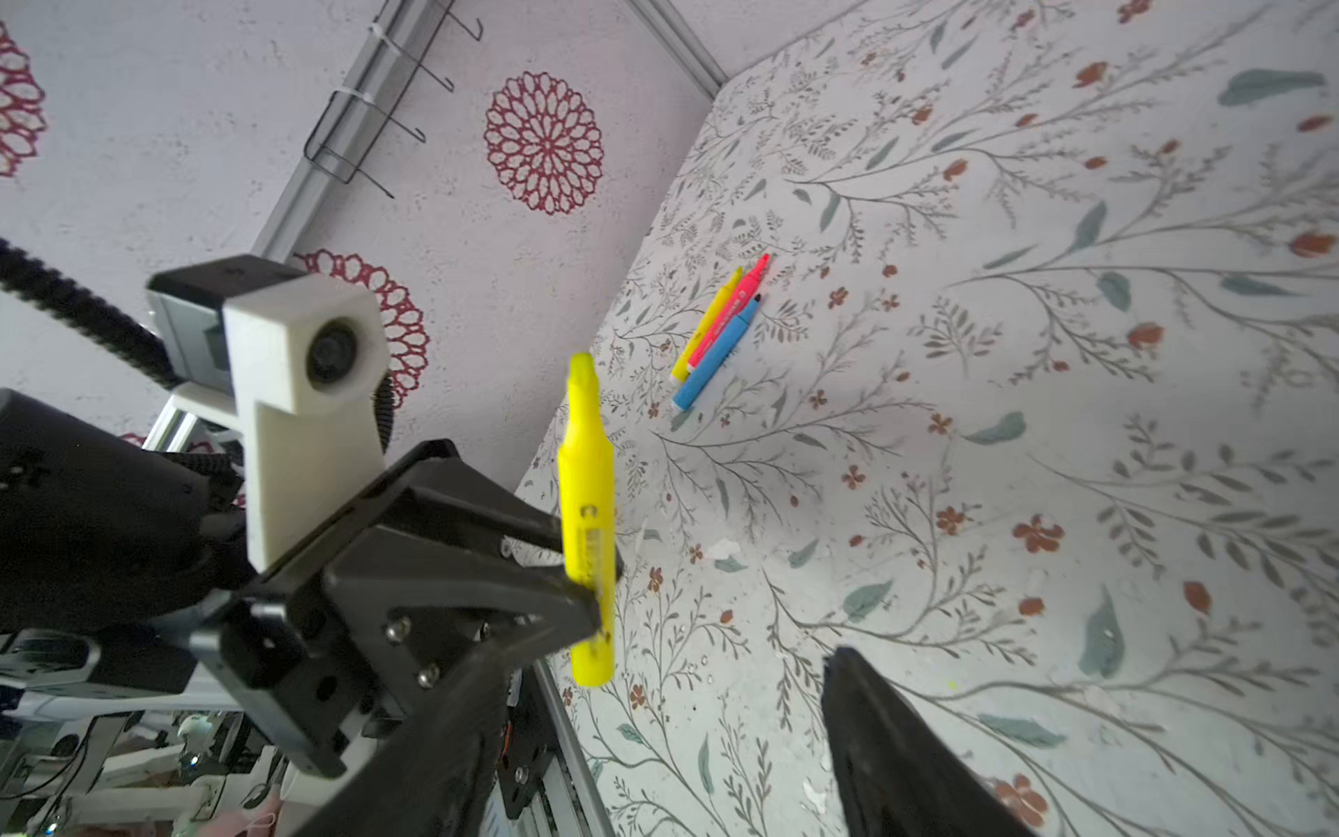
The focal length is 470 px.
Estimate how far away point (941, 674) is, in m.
0.211
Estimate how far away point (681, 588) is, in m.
0.353
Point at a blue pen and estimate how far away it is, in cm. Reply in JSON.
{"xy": [713, 358], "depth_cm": 42.0}
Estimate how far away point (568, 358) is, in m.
0.747
